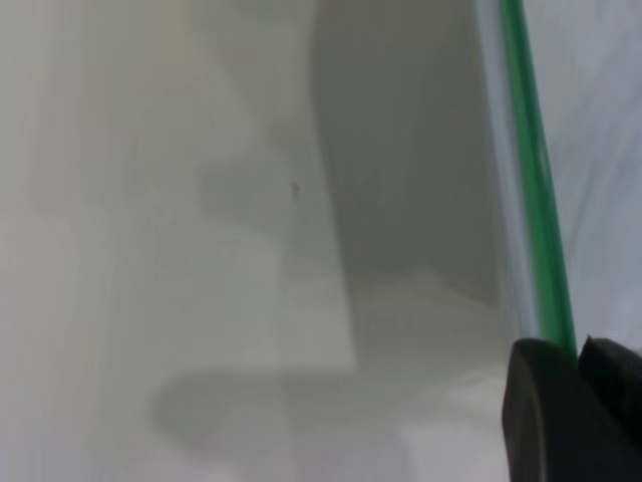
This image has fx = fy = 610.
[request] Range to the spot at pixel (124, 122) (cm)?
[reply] 25.1cm.
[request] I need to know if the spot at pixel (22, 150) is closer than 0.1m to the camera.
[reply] Nope.
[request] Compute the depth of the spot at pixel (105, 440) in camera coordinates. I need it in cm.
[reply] 23.1cm.
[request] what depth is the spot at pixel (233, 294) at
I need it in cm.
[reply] 24.5cm.
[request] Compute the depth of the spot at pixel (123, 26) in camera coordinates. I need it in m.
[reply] 0.258m.
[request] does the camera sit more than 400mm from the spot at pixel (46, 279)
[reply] Nope.
